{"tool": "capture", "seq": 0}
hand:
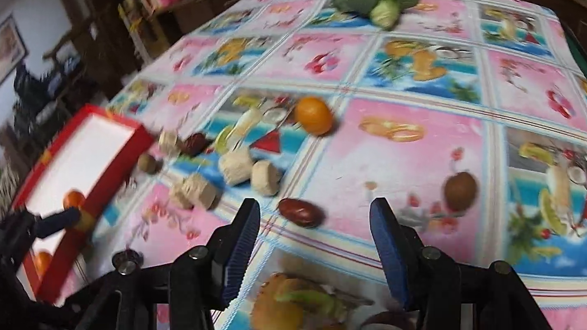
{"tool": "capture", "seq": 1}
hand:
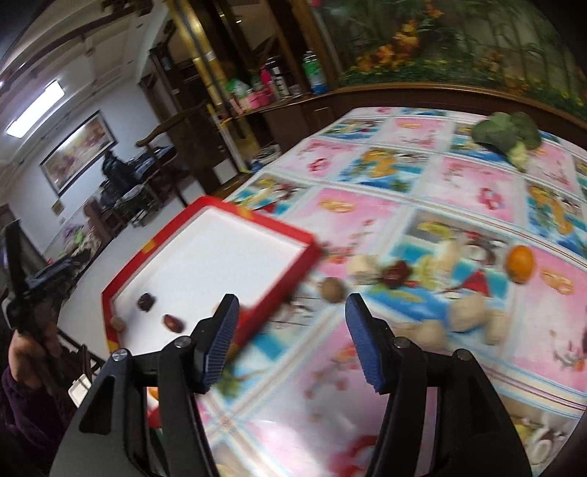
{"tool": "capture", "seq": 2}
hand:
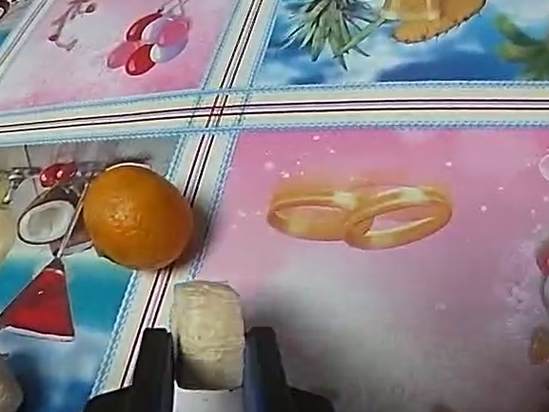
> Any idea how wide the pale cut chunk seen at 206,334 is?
roughly 1.5 cm
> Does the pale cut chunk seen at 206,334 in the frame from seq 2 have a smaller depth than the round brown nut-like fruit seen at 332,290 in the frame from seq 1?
yes
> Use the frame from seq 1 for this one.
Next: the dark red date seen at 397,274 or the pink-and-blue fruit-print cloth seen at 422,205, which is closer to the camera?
the dark red date
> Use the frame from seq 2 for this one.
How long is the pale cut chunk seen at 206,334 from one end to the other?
roughly 2.4 cm
